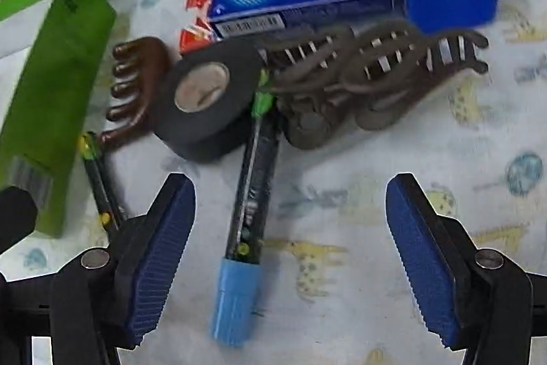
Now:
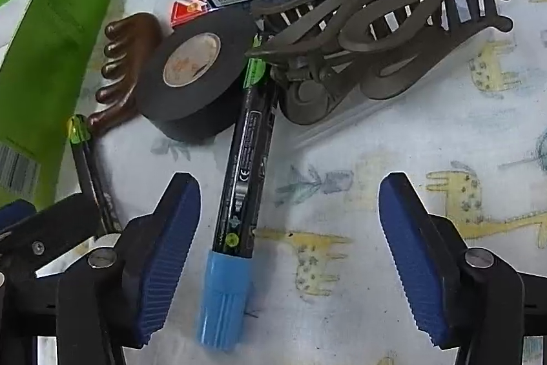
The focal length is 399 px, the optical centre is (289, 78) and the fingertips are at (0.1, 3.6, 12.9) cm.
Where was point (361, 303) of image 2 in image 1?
[354, 302]
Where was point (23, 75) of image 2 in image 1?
[36, 91]
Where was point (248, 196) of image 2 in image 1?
[257, 211]
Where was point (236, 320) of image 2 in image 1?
[245, 318]
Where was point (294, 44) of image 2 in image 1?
[300, 82]
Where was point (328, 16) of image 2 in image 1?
[329, 57]
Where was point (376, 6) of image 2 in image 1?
[372, 51]
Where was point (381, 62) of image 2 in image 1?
[374, 98]
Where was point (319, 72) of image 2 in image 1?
[320, 106]
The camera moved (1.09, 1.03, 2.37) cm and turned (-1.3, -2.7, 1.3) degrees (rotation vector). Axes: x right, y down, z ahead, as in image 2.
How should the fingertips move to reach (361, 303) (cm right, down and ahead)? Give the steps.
Match in image 1: (354, 302)
Lens distortion: significant, but it mostly cancels in the depth
Without the rotation = (354, 302) rotated by (1.3, 2.7, -1.3) degrees = (378, 290)
Shift in x = 378 - 361 = 17 px
Pixels from centre = 378 - 289 = 89 px
Depth = (focal length * move right - pixels from centre * move ahead) / shift = (399 * 1.09 - 89 * 2.37) / 17 = (434.91 - 210.93) / 17 = 223.98 / 17 = 13.2 cm
Right of the camera ~ 2.7 cm
Down from the camera ~ 8.5 cm
From the fingertips = (right, down, depth) - fingertips = (2.7, 8.5, 13.2) - (0.1, 3.6, 12.9) = (2.6, 4.9, 0.3) cm
If I closed now, would that point be between the fingertips? no
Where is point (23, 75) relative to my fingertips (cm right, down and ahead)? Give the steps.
Match in image 1: (36, 91)
Lens distortion: too large to triangulate
Estimated depth ~ 20.9 cm
Right of the camera ~ -16.6 cm
Down from the camera ~ -0.2 cm
From the fingertips = (right, down, depth) - fingertips = (-16.6, -0.2, 20.9) - (0.1, 3.6, 12.9) = (-16.7, -3.8, 8.0) cm
If I closed now, would that point be between the fingertips? no
